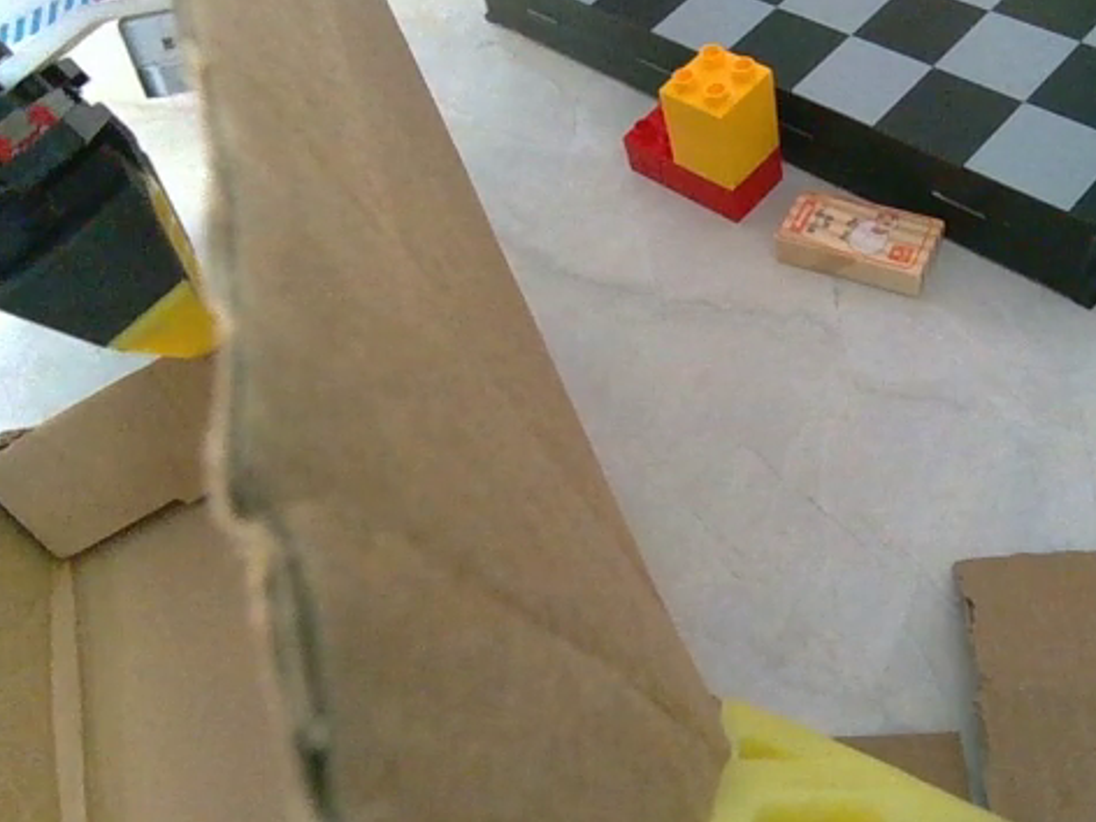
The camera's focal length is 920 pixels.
**Question:** If a grasp were aimed at the exact centre of this view, on which side of the small tan block at (860,238) would the gripper close, left or right? Answer in JSON.
**Answer:** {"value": "left"}

**Question:** Would a small pan to the right move the yellow brick at (720,105) closer to the edge of the picture? Answer in JSON.
**Answer:** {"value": "no"}

